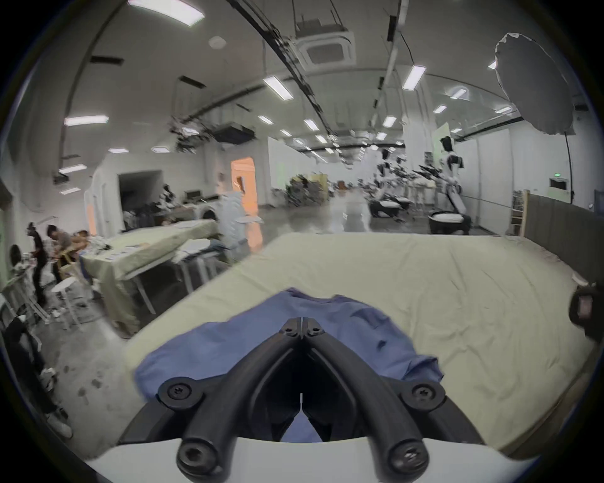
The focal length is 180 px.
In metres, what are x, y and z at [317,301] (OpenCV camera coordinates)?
(0.040, 0.154, 0.444)

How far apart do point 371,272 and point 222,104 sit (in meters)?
5.89

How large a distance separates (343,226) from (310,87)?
655.7 cm

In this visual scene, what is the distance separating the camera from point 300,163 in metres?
8.32

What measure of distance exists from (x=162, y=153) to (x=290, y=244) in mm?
7268

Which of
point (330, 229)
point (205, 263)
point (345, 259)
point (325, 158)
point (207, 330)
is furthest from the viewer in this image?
point (325, 158)

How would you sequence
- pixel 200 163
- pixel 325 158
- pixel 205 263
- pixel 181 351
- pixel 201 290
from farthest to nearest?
1. pixel 325 158
2. pixel 200 163
3. pixel 205 263
4. pixel 201 290
5. pixel 181 351

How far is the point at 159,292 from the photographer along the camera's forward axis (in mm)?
1397

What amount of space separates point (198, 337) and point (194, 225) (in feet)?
4.60

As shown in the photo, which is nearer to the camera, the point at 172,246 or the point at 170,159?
the point at 172,246

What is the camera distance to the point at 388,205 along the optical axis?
3610mm

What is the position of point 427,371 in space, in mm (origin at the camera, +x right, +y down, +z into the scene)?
(209, 216, 195)

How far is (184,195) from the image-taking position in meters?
6.00

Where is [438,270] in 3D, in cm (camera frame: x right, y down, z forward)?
(49.3, 10.2, 51.9)

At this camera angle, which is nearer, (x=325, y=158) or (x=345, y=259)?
(x=345, y=259)

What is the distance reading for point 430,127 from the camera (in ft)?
13.68

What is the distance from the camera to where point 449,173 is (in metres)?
1.94

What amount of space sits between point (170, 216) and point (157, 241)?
215.9 centimetres

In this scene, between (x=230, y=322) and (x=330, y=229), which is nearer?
(x=230, y=322)

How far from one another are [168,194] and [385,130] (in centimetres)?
907.0

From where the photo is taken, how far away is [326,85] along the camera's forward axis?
538.0 centimetres

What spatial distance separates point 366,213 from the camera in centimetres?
463.3

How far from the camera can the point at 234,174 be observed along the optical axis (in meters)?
7.58
